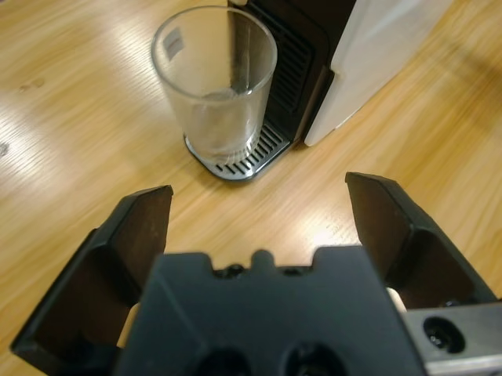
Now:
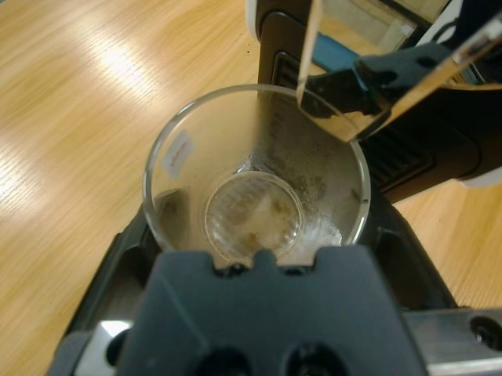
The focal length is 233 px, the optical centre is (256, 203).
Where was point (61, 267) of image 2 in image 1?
[83, 155]
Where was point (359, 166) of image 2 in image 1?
[270, 55]
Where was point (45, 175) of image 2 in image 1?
[79, 95]
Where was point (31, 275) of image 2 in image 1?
[61, 158]
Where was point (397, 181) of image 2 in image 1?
[304, 79]
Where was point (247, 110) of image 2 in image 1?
[212, 26]
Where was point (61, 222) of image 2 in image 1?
[87, 126]
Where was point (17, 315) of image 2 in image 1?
[46, 183]
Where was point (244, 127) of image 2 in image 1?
[213, 42]
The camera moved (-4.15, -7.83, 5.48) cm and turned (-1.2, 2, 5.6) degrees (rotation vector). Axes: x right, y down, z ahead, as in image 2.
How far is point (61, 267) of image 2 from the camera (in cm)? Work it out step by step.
In image 1: (83, 155)
Lens distortion: small
Corrected for the turn = (83, 155) rotated by (1.2, -2, -5.6) degrees = (65, 167)
Shift in y = 167 - 267 = -100 px
Pixels from centre = 167 - 203 = -36 px
Depth = (focal length * move down - pixels from centre * move ahead) / shift = (233 * (-7.83) - (-36) * 5.48) / (-100) = (-1824.39 - (-197.28)) / (-100) = -1627.11 / (-100) = 16.3 cm
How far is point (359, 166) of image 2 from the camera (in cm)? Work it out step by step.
In image 1: (270, 55)
Lens distortion: small
Corrected for the turn = (270, 55) rotated by (1.2, -2, -5.6) degrees = (247, 48)
Shift in y = 48 - 166 = -118 px
Pixels from centre = 48 - 203 = -155 px
Depth = (focal length * move down - pixels from centre * move ahead) / shift = (233 * (-7.83) - (-155) * 5.48) / (-118) = (-1824.39 - (-849.4)) / (-118) = -974.99 / (-118) = 8.3 cm
